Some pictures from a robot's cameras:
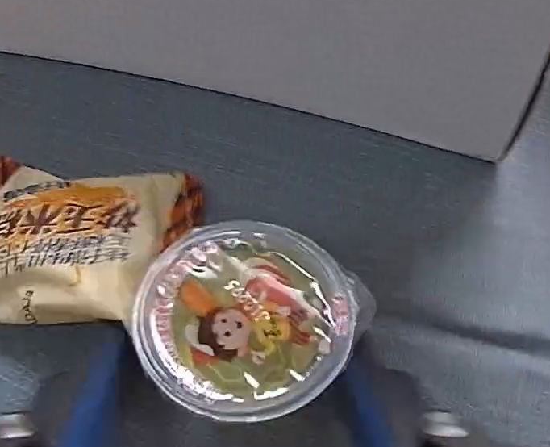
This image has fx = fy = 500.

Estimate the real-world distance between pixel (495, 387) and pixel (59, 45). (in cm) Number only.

22

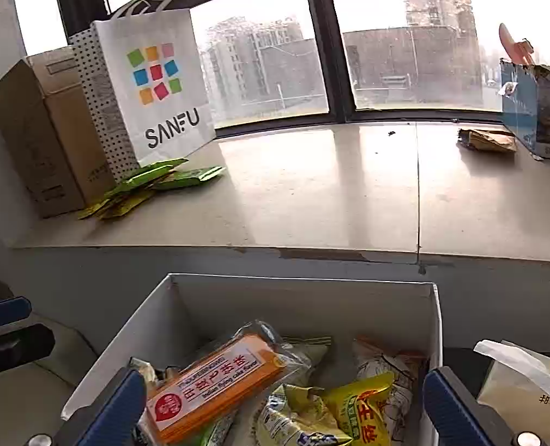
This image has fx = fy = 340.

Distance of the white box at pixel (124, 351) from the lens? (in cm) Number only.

30

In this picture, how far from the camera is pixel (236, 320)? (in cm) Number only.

37

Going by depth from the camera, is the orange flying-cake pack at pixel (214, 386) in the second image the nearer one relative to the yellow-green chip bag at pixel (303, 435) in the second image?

no

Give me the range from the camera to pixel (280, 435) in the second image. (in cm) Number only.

21

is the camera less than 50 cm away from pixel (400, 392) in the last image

yes

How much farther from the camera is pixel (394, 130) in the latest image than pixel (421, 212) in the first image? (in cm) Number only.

49

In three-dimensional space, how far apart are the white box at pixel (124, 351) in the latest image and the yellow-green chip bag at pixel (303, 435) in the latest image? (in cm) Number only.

20

